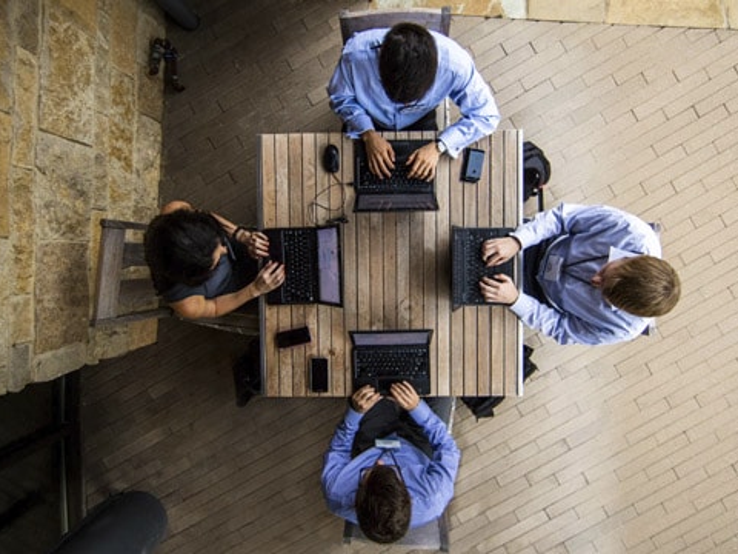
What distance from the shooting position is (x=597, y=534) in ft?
11.3

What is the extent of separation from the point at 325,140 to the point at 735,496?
3408 millimetres

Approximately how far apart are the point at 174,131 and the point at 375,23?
5.34ft

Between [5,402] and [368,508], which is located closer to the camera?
[368,508]

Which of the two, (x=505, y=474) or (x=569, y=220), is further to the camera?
(x=505, y=474)

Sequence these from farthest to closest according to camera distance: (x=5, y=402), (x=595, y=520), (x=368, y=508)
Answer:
(x=595, y=520) → (x=5, y=402) → (x=368, y=508)

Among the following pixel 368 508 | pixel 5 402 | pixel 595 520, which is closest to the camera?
pixel 368 508

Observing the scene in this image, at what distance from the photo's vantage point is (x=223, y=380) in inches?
140

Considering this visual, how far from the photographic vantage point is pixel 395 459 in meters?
2.73

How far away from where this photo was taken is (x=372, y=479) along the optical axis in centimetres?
245

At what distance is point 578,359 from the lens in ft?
11.2

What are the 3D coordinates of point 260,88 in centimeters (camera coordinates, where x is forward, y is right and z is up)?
(348, -70, 122)

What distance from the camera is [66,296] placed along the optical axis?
8.79ft

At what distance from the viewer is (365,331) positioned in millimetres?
2501

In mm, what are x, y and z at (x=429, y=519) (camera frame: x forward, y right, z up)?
(2580, 295, -1168)

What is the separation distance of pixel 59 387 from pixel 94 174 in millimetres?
1460

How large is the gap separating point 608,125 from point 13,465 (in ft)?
13.2

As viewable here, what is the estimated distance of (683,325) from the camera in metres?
3.38

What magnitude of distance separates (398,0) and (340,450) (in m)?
2.76

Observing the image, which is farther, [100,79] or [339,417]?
[339,417]

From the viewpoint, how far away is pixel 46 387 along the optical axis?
3.35 m

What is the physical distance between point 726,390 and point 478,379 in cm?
197

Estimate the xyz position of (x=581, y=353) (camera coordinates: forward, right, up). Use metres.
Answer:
(3.42, 1.37, -0.49)
